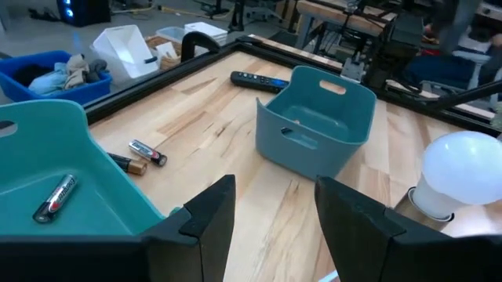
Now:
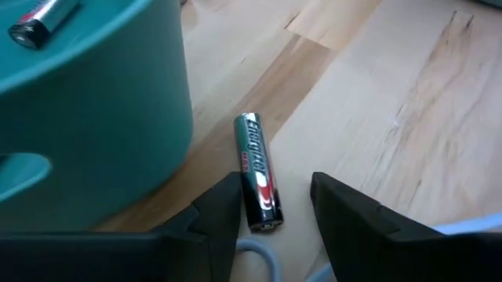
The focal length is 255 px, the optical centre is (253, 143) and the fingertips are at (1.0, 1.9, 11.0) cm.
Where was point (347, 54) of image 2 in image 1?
[245, 198]
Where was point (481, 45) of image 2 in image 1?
[302, 199]
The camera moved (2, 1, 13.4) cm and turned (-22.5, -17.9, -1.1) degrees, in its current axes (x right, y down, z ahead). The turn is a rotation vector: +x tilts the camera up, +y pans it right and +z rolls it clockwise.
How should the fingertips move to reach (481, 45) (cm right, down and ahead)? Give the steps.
Match in image 1: (302, 199)
Lens distortion: small
Without the rotation = (302, 199) rotated by (22.5, 17.9, 1.1) degrees = (393, 99)
Parallax in x = 393 - 481 = -88 px
Pixels from centre = 393 - 253 = 140 px
Depth = (focal length × move right - pixels from centre × move ahead) / parallax = (255 × 2 - 140 × 13.4) / (-88) = (510 - 1876) / (-88) = -1366 / (-88) = 15.5 cm
Right of the camera ≈ 14.0 cm
Down from the camera ≈ -6.1 cm
Offset = (right, down, depth) - fingertips = (14.0, -6.1, 15.5) - (1.0, 1.9, 11.0) = (13.0, -8.0, 4.5) cm
Between the fingers? no
